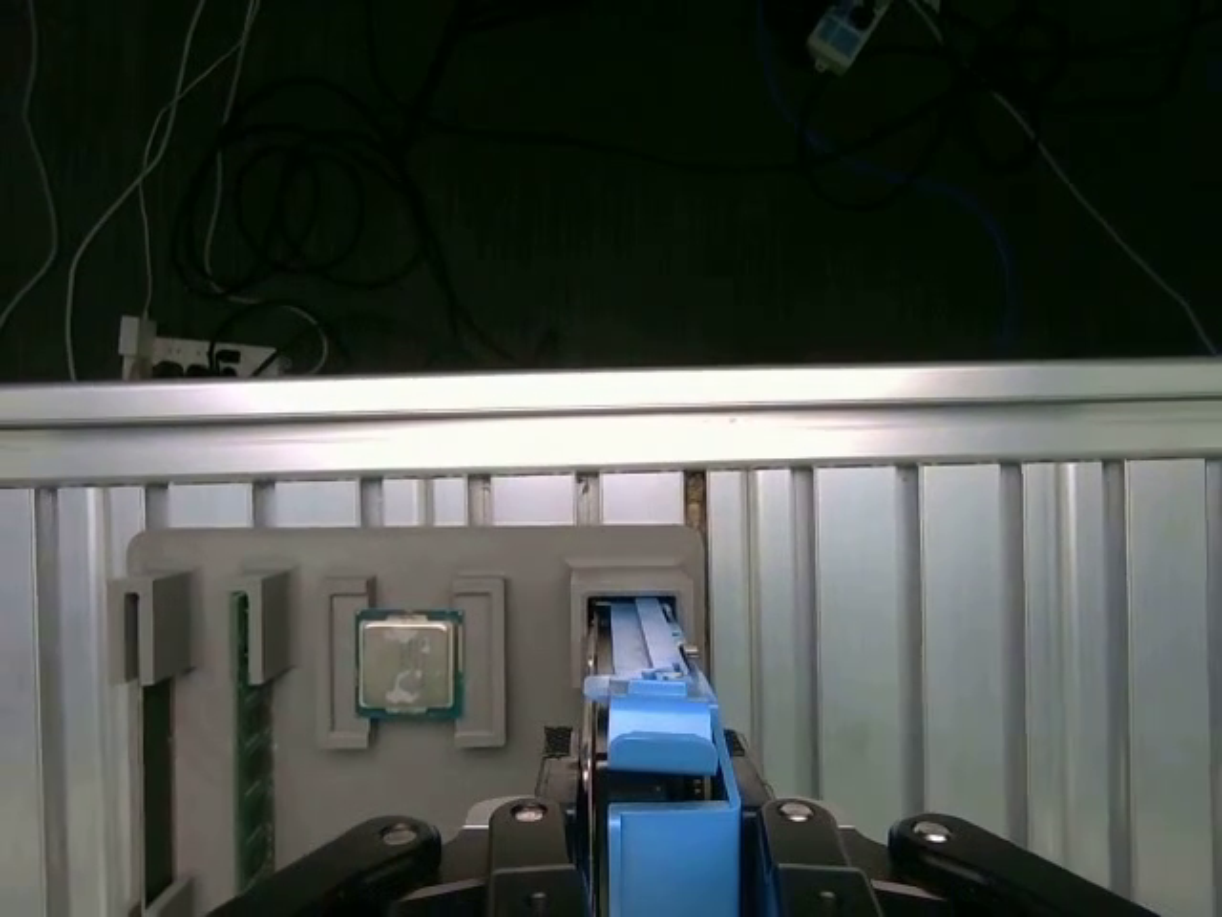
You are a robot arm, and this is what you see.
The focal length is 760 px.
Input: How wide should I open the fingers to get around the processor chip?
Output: 3.7 cm
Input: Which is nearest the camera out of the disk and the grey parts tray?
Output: the disk
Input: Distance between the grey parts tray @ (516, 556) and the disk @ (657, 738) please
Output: 15.1 cm
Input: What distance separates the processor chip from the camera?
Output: 25.7 cm
